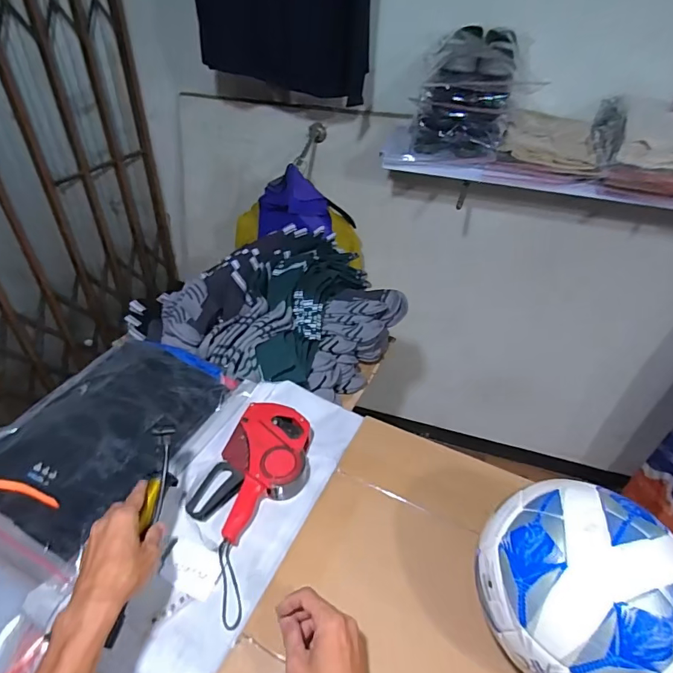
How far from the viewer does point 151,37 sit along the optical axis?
1.456m

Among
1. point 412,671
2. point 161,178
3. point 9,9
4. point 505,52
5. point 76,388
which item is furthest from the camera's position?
point 161,178

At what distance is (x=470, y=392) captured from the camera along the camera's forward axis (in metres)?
1.825

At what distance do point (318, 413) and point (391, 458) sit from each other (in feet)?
0.523

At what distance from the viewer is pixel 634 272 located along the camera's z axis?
1429mm

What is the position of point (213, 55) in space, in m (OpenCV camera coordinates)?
(-0.343, -0.781, 1.214)

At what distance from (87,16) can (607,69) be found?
64.37 inches

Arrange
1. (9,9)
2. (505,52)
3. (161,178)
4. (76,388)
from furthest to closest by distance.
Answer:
(161,178), (9,9), (505,52), (76,388)

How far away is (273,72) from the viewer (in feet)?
3.965

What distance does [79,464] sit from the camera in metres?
0.655

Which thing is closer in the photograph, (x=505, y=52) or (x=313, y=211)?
(x=505, y=52)

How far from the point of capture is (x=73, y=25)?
1405 mm

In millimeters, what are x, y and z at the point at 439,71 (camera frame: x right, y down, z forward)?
(266, -683, 1123)

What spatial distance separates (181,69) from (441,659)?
5.791 ft

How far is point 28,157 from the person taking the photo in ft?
4.683

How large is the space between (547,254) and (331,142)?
84.4 centimetres

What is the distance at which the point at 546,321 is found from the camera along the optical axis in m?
1.622

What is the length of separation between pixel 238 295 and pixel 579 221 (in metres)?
1.118

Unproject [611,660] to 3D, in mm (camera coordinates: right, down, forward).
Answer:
(240, 282, 380)

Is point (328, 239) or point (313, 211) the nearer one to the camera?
point (328, 239)

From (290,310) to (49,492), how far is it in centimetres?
49.6

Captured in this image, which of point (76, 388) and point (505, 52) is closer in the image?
point (76, 388)

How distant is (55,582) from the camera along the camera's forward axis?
554 millimetres
